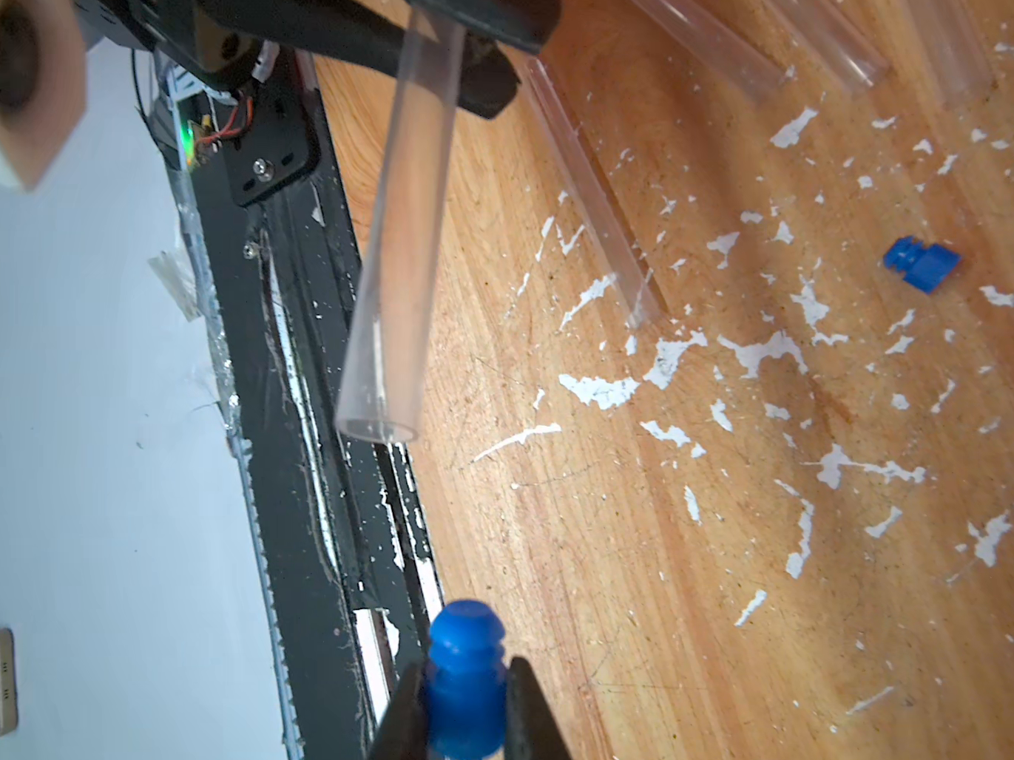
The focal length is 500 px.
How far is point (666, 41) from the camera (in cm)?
24.9
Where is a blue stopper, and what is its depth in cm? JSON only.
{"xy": [465, 678], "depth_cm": 8.4}
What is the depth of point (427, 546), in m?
0.28
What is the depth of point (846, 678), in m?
0.21
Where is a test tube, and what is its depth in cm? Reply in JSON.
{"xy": [756, 77], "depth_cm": 23.3}
